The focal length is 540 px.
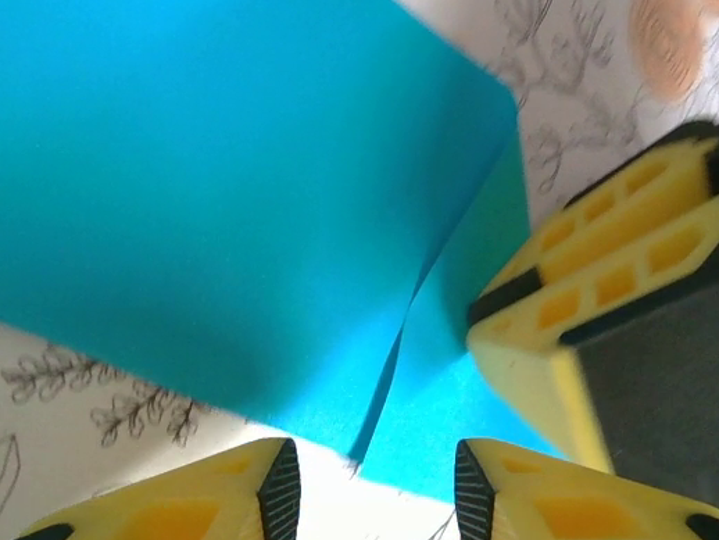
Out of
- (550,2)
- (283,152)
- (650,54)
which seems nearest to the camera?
(283,152)

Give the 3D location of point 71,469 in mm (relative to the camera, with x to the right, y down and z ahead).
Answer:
(-52, 36, 98)

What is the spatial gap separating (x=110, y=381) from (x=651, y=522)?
0.291 ft

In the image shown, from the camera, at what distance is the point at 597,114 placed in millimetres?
159

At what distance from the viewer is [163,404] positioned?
0.343 ft

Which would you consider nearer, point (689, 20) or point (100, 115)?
point (100, 115)

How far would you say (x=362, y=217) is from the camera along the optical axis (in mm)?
123

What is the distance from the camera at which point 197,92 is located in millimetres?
104

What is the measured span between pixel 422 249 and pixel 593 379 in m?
0.051

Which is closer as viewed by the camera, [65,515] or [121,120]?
[65,515]

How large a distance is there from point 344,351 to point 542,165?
0.077 metres

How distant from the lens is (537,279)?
126 millimetres

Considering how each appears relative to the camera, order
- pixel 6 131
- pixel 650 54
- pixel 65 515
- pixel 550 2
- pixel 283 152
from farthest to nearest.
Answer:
pixel 650 54 > pixel 550 2 > pixel 283 152 > pixel 6 131 > pixel 65 515

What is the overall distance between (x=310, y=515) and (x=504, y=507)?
6.6 cm

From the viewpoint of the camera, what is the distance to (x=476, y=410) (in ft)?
0.462

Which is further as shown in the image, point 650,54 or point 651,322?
point 650,54

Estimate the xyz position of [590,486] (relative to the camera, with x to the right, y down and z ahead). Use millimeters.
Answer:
(30, 28, 70)

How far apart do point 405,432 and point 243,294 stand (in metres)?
0.052

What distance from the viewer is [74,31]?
0.306 ft

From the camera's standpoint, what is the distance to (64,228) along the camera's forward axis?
9.4cm

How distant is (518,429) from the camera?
0.490 feet

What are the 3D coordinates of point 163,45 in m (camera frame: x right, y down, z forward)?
(-0.037, -0.042, 0.100)
